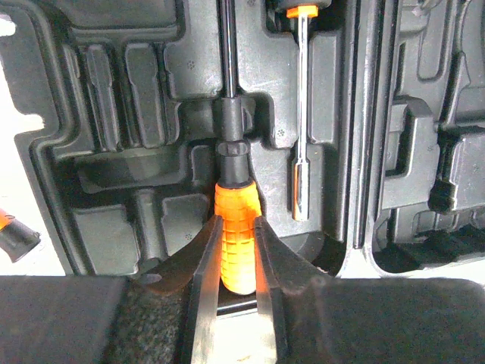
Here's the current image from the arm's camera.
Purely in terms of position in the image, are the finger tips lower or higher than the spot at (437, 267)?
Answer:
higher
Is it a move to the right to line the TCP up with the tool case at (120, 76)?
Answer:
no
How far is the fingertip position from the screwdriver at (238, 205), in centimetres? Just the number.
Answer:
1.6
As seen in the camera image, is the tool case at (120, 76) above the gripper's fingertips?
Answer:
yes
